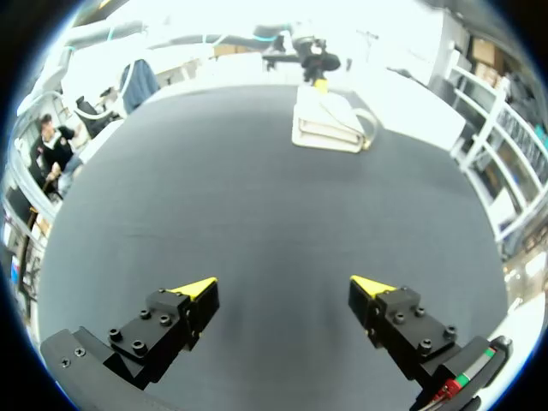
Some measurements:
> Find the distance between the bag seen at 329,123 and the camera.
11.4 in
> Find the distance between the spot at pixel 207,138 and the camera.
13.5 in
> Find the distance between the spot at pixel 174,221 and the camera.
9.0 in
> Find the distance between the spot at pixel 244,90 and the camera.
20.7 in
